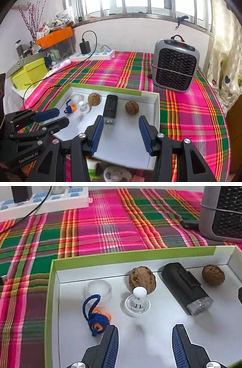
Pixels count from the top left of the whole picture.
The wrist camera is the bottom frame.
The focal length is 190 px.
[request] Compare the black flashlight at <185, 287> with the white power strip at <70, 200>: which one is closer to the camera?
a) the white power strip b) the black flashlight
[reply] b
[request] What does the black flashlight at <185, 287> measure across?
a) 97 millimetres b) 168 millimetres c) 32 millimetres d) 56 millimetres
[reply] c
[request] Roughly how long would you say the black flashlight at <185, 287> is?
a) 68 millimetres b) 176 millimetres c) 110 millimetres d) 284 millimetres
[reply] a
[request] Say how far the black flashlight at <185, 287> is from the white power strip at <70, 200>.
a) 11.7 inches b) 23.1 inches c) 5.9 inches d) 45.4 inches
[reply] a
